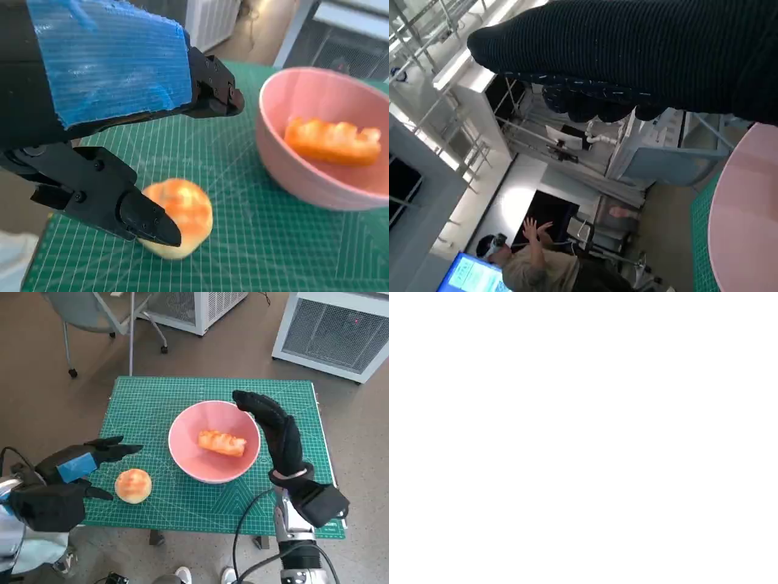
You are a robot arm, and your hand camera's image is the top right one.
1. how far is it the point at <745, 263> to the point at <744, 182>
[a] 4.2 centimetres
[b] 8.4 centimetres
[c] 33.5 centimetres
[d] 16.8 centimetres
[b] 8.4 centimetres
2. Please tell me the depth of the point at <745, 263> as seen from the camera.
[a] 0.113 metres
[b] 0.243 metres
[b] 0.243 metres
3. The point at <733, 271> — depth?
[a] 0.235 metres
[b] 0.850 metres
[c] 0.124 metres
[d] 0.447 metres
[a] 0.235 metres
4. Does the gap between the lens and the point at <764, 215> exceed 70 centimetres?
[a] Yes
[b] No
[b] No
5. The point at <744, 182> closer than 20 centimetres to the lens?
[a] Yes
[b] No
[b] No
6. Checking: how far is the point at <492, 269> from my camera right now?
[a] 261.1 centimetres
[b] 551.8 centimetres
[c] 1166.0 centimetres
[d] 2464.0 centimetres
[a] 261.1 centimetres
